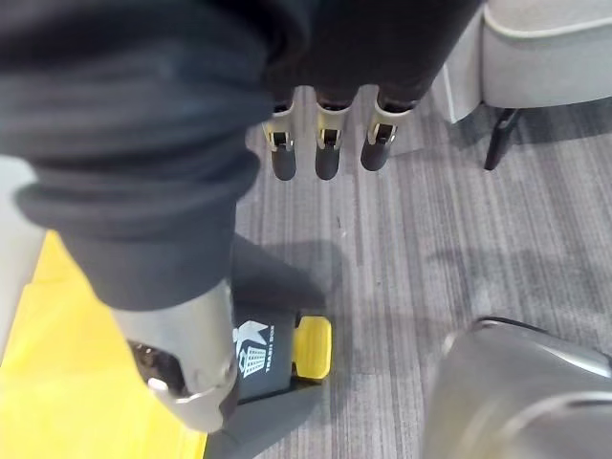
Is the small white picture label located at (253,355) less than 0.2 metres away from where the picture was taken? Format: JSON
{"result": false}
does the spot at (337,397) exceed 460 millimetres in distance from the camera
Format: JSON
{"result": true}
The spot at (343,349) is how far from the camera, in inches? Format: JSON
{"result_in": 23.6}
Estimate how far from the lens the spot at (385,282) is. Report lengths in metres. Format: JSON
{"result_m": 0.607}
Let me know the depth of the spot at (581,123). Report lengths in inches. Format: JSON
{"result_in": 21.5}
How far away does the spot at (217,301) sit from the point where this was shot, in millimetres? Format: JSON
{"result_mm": 69}
